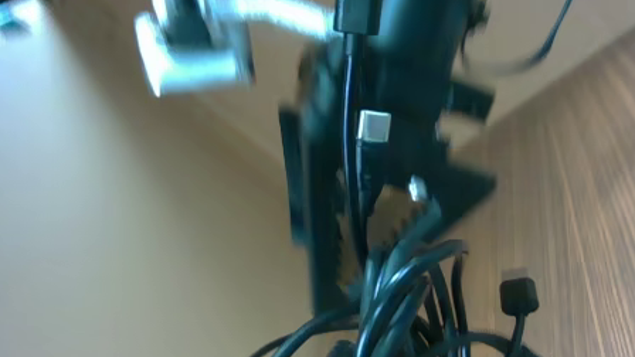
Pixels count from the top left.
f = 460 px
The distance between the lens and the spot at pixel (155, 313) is 28.6 in.
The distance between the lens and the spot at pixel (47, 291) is 25.9 in.
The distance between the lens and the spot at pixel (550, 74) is 30.6 in.
